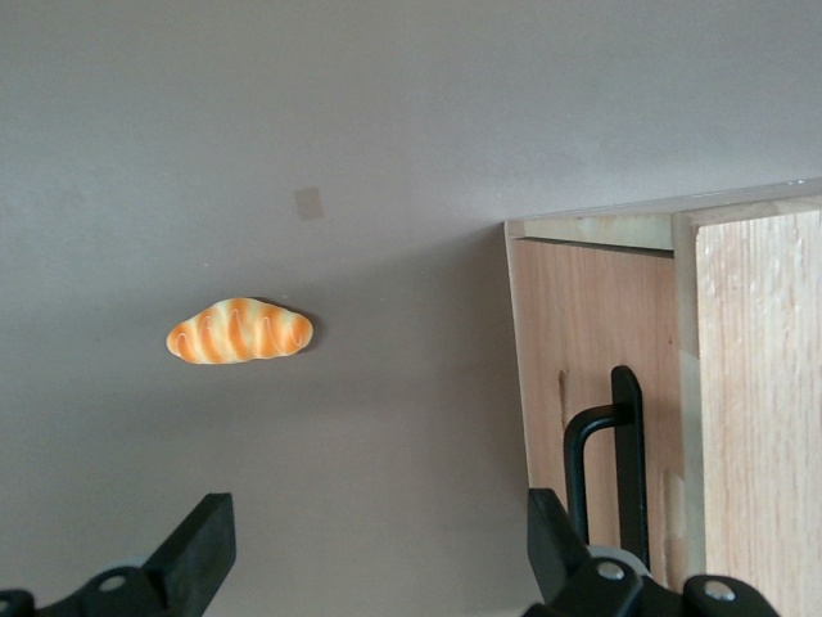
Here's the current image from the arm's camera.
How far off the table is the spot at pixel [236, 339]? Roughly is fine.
About 4 centimeters
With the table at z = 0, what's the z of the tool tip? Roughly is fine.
About 34 centimeters
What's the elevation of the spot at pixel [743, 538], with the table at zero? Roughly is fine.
About 33 centimeters
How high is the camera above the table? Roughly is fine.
About 49 centimeters
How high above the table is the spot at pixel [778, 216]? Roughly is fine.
About 32 centimeters
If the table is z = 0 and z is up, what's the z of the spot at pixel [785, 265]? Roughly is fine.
About 33 centimeters
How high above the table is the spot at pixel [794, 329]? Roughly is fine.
About 33 centimeters
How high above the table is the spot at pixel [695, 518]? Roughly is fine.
About 32 centimeters
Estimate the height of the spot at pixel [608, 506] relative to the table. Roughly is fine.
About 22 centimeters
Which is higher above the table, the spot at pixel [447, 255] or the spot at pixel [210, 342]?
The spot at pixel [210, 342]
